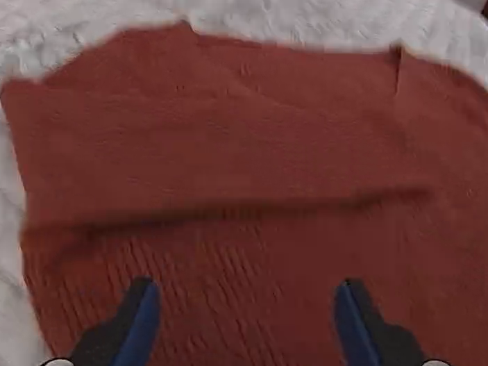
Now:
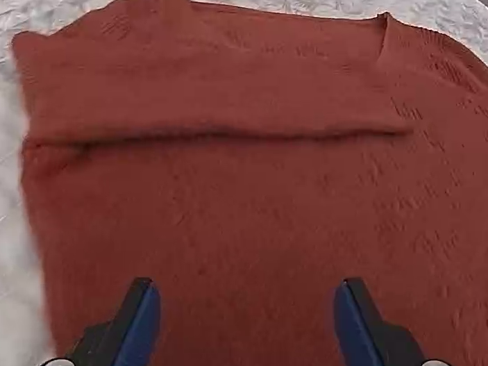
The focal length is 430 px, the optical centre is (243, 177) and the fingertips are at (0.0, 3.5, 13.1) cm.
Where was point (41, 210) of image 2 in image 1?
[49, 311]
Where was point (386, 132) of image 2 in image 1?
[407, 191]
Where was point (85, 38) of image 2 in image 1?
[82, 85]
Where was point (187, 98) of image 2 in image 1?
[201, 160]
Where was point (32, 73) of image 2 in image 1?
[25, 131]
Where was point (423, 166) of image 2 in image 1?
[445, 228]
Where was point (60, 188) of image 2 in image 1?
[66, 284]
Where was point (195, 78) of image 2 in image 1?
[204, 135]
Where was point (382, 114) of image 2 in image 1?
[398, 171]
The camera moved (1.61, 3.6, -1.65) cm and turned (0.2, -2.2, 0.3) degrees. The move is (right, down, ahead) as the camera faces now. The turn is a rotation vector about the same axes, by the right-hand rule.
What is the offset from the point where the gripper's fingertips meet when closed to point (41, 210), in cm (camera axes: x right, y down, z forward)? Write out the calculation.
Match in image 1: (49, 311)
Lens distortion: too large to triangulate
Estimated depth ≈ 16.0 cm
Right of the camera ≈ -8.1 cm
Down from the camera ≈ 1.3 cm
Offset = (right, down, depth) - fingertips = (-8.1, 1.3, 16.0) - (0.0, 3.5, 13.1) = (-8.1, -2.2, 2.9) cm
Between the fingers? no
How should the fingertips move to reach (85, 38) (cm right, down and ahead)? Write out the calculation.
Match in image 1: (82, 85)
Lens distortion: too large to triangulate
Estimated depth ≈ 24.2 cm
Right of the camera ≈ -9.7 cm
Down from the camera ≈ -8.5 cm
Offset = (right, down, depth) - fingertips = (-9.7, -8.5, 24.2) - (0.0, 3.5, 13.1) = (-9.7, -12.0, 11.1) cm
Between the fingers? no
